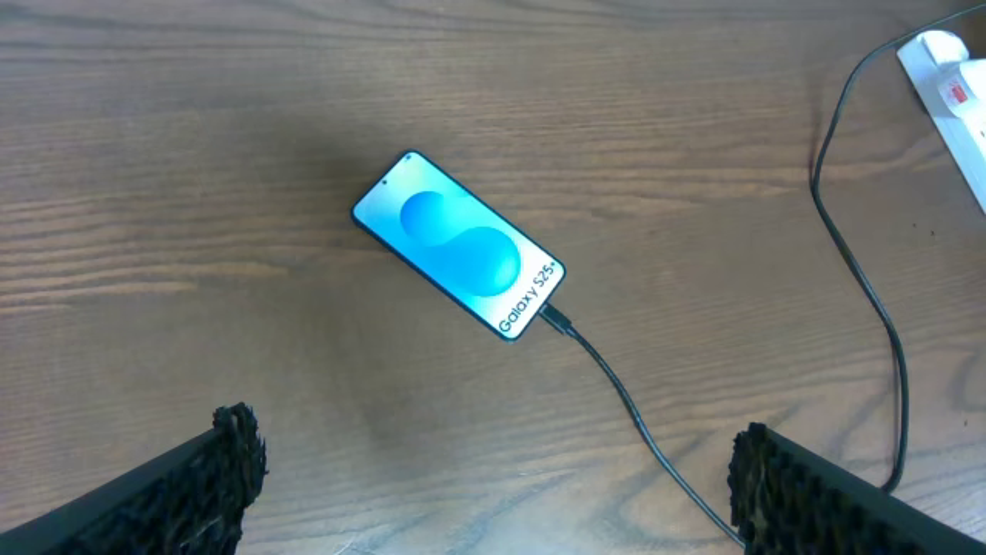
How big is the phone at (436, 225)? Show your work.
Real size ≈ 15.5 cm
Edges: (378, 180), (539, 306)
Size in the image = √((539 - 378)² + (306 - 180)²) = 204 px
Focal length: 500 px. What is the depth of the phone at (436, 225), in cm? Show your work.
Depth = focal length · real size / size in the image = 500 · 15.5 / 204 = 38.0 cm
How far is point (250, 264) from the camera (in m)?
0.35
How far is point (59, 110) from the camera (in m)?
0.36
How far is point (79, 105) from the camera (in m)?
0.37
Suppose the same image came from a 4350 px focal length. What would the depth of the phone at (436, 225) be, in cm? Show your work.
Depth = focal length · real size / size in the image = 4350 · 15.5 / 204 = 330.5 cm
